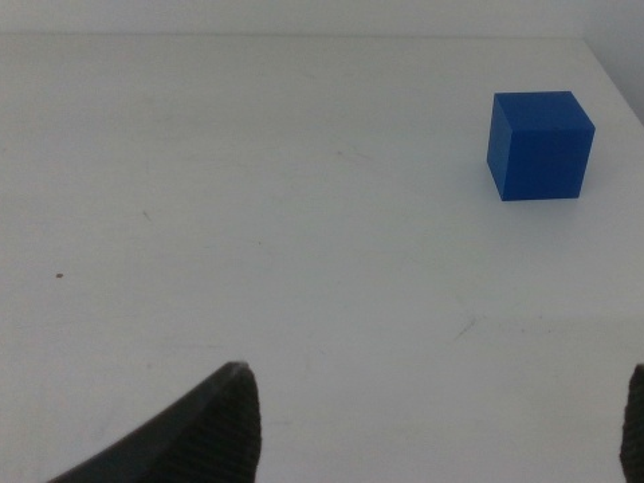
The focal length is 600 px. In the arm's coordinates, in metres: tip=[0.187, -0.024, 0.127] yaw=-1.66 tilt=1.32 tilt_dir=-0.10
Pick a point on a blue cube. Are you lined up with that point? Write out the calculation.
Blue cube: at (542, 129)
Where the gripper would land, going straight down: below the image
Offset right in the image ~ 0.070 m
Offset up in the image ~ 0.249 m
Image right, in the arm's axes = (cos(yaw), sin(yaw)) = (cos(-1.66), sin(-1.66)) = (-0.089, -0.996)
Image up, in the arm's axes = (-sin(yaw), cos(yaw)) = (0.996, -0.089)
Move = offset right * image right + offset up * image up = 0.070 * (-0.089, -0.996) + 0.249 * (0.996, -0.089) = (0.242, -0.092) m
Goal = tip + move = (0.187, -0.024) + (0.242, -0.092) = (0.429, -0.116) m
Length of the move = sqrt(0.242**2 + (-0.092)**2) = 0.259 m
Lined up (within 0.02 m)? 0.259 >= 0.02, so no
